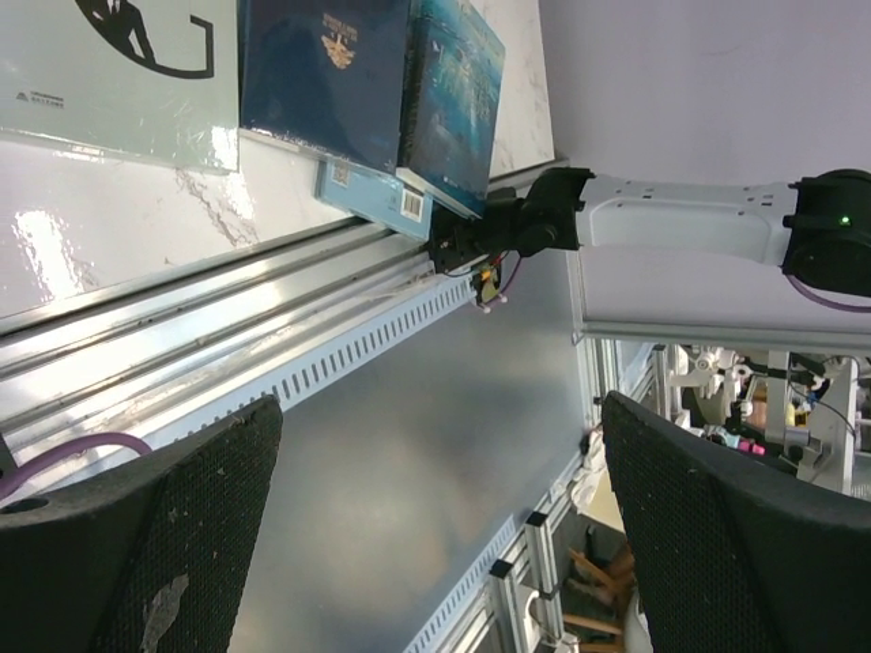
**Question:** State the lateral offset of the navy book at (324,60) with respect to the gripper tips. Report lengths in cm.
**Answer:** The side-to-side move that centers the gripper on the navy book at (324,60) is 9.5 cm to the left.

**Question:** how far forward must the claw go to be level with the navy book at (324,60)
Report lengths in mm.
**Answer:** Projected onto the approach axis, the distance from the fingertips to the navy book at (324,60) comes to 362 mm.

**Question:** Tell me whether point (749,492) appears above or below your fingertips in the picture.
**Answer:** In the picture, point (749,492) is below the fingertips.

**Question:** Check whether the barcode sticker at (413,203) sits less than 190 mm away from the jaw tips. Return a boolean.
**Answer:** false

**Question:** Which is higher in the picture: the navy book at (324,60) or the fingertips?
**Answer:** In the picture, the navy book at (324,60) appears higher than the fingertips.

